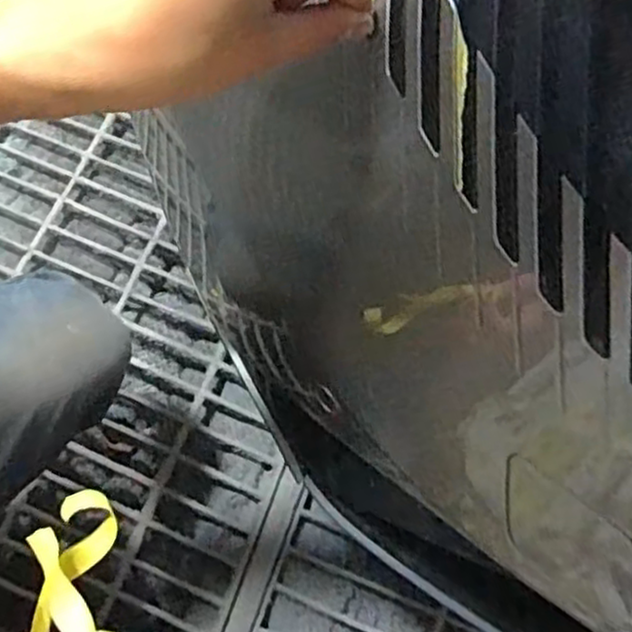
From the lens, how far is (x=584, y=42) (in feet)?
0.809

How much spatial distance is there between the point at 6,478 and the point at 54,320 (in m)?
0.128

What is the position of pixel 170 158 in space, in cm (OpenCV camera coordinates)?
(-18.7, -20.1, 85.9)

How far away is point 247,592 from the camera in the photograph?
2.596 feet

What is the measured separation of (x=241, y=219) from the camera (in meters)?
0.694

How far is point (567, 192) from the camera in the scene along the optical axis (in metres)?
0.267

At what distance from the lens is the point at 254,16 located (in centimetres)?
24.4

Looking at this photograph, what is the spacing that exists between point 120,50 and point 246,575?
26.55 inches

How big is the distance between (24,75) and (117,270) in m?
0.703

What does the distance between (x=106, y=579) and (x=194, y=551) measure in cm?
9.9

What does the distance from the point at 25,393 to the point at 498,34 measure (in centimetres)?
41.9

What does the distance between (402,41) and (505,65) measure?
1.96 inches

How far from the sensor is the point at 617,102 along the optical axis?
0.244 m

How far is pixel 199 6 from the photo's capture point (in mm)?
228

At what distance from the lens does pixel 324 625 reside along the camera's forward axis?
82.3 centimetres

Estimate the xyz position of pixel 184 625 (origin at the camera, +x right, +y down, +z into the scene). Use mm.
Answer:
(-146, 324, 770)

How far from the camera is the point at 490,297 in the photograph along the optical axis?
44.3cm

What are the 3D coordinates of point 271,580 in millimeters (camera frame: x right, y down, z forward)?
(-56, 284, 804)

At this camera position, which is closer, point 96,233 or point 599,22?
point 599,22
